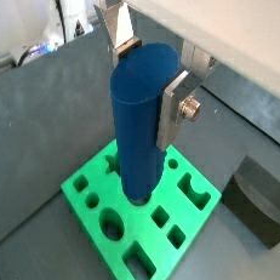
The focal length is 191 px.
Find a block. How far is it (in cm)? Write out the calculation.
Location: (140, 219)
Opposite edges: (99, 250), (194, 168)
Span in the image = √((194 - 99)² + (250 - 168)²) = 125 px
True span ≈ 22.7 cm
Distance from the camera = focal length · true span / span in the image = 191 · 22.7 / 125 = 34.7 cm
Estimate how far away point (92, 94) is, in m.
0.443
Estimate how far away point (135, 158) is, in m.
0.143
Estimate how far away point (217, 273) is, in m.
0.351
